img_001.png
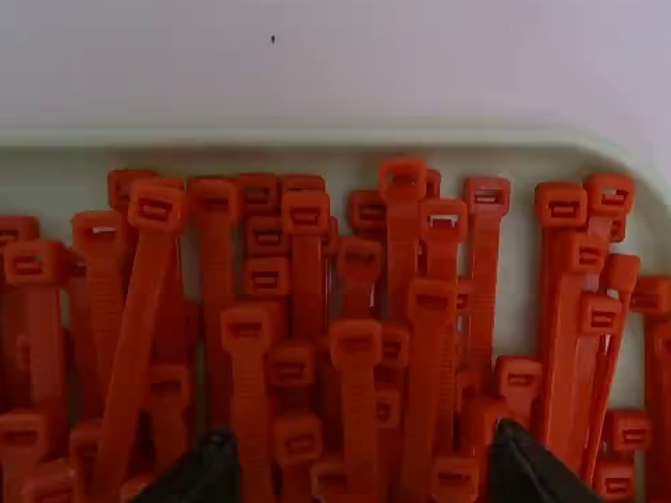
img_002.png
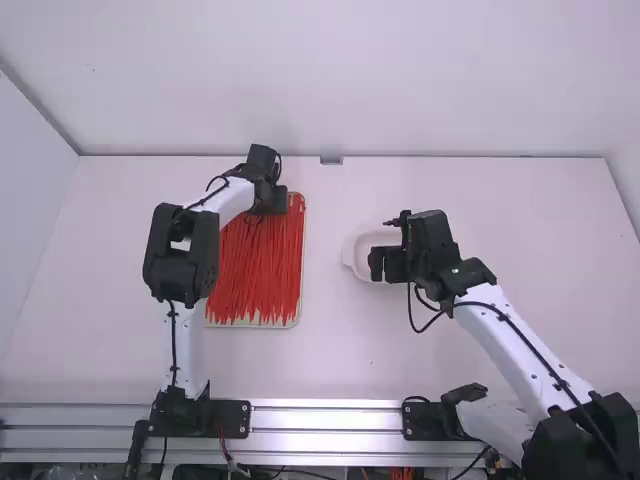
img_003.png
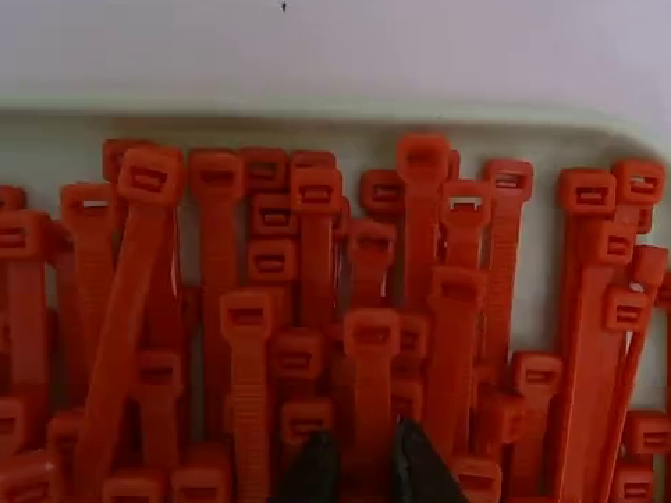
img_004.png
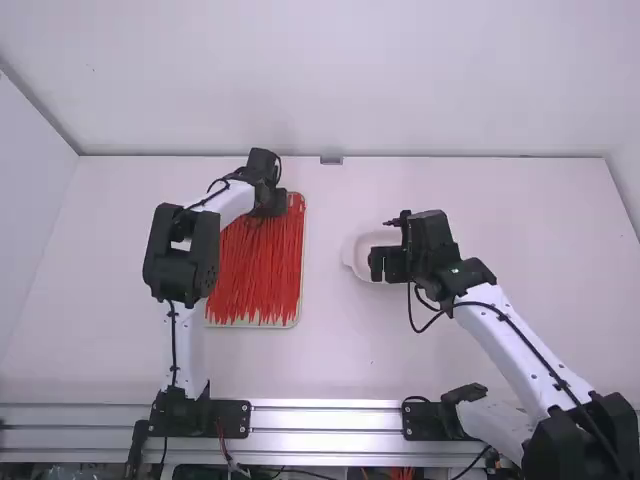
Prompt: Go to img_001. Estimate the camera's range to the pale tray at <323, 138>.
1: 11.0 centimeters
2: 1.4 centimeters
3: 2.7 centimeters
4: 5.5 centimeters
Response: 1

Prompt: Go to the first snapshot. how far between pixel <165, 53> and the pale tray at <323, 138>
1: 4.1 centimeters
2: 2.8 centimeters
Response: 1

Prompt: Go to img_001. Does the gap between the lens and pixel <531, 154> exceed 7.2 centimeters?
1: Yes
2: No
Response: 1

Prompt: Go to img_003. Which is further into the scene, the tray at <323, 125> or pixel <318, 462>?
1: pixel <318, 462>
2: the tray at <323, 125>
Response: 2

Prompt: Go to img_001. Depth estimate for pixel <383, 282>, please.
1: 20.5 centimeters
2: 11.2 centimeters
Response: 2

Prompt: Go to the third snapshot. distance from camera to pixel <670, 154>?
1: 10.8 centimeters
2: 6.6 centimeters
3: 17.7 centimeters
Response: 1

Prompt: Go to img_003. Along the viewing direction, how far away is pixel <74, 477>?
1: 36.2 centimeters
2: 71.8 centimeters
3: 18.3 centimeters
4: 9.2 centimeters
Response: 4

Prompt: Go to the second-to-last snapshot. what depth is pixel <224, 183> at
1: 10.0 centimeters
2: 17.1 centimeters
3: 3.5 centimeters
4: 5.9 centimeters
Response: 1

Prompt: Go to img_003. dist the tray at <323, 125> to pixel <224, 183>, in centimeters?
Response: 2.2 centimeters

